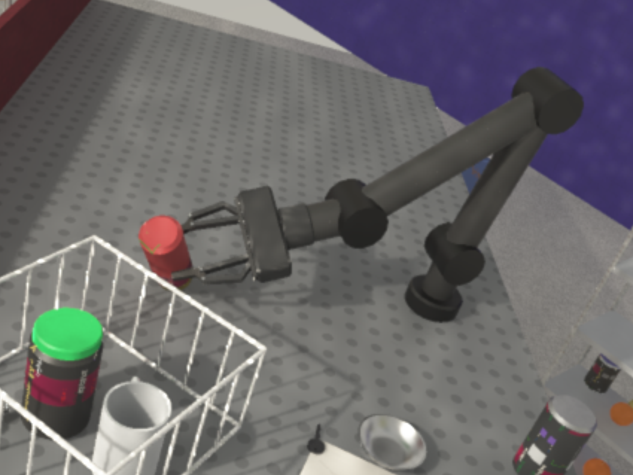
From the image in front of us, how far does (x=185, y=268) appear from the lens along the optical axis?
44.11 inches

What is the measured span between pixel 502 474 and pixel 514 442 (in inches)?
2.86

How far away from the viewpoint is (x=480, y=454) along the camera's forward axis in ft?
3.54

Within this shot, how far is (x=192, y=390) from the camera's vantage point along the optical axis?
1.01 m

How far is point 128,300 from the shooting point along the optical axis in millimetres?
1136

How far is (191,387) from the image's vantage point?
1.02 meters

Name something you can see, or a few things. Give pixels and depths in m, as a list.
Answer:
- bowl (392,441): 1.044 m
- jar (63,371): 0.828 m
- mug (121,441): 0.818 m

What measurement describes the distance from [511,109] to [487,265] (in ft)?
1.52

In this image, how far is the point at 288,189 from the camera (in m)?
1.56

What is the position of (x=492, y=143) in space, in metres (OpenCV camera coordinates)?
(0.255, -0.136, 1.138)

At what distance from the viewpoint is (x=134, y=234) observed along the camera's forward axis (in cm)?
127.8

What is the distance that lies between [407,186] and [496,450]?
1.286 ft

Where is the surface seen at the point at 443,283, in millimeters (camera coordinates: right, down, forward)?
(210, 76, 1294)

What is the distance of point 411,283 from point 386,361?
187 mm

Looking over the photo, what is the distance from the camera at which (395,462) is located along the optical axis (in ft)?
3.33
